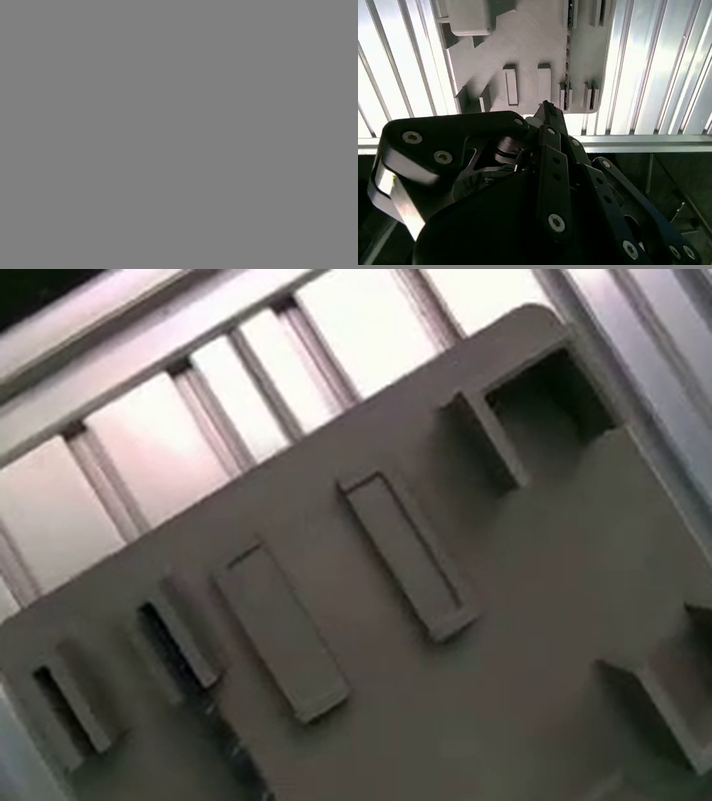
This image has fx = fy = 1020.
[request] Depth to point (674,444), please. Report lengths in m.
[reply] Its depth is about 0.333 m.
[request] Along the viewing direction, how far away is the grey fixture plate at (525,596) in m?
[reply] Estimated at 0.324 m.
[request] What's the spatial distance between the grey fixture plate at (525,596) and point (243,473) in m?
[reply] About 0.098 m, straight-line.
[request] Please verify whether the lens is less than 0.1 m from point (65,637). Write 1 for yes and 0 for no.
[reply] 0
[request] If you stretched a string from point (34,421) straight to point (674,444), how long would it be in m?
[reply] They're about 0.207 m apart.
